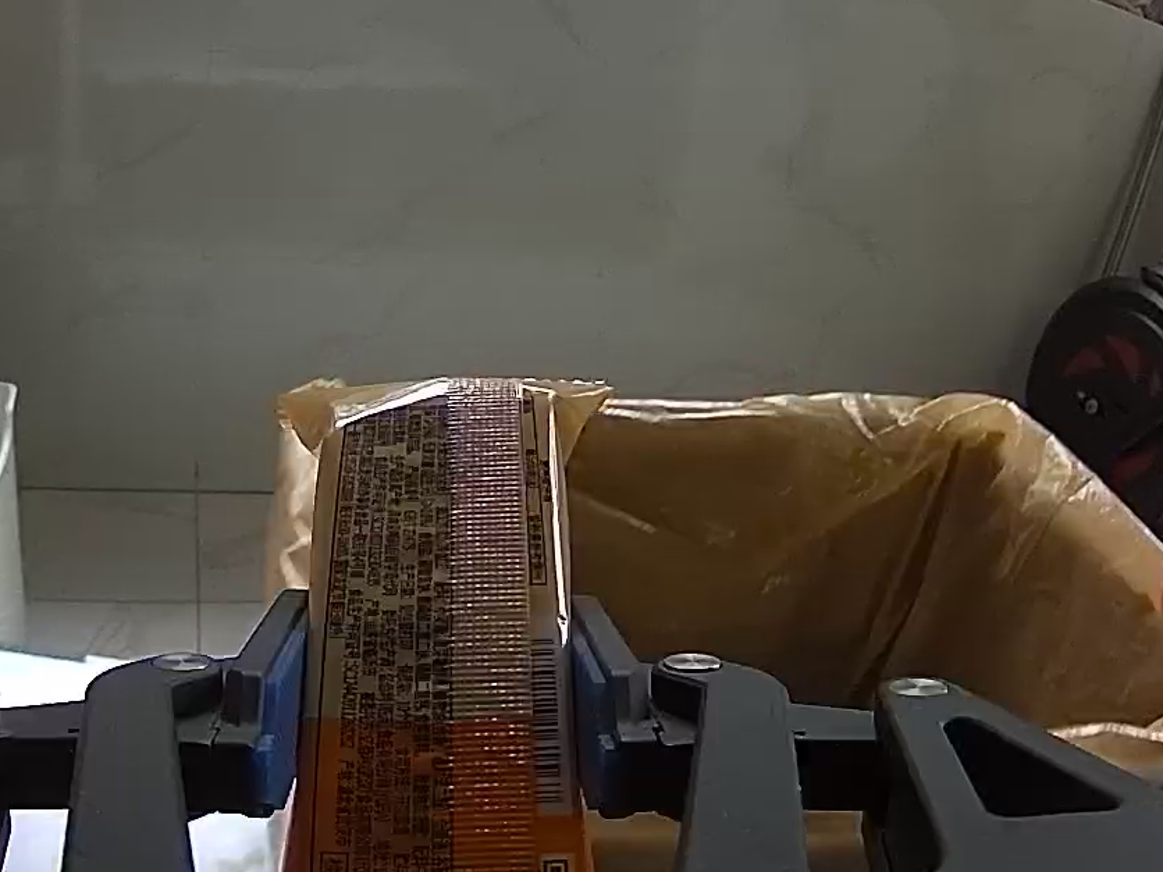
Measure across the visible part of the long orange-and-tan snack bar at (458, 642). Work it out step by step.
Real span ~ 3.1 cm
Opposite edges: (311, 640), (567, 644)
Apparent span = sqrt((567 - 311)**2 + (644 - 640)**2) = 256 px
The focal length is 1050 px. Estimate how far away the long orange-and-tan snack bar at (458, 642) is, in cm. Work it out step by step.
Depth = focal length * real span / apparent span = 1050 * 3.1 / 256 = 12.7 cm
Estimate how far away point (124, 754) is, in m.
0.082
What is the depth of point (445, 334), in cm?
157.4
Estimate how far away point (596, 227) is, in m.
1.544
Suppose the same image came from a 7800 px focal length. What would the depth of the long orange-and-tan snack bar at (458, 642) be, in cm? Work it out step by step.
Depth = focal length * real span / apparent span = 7800 * 3.1 / 256 = 94.5 cm
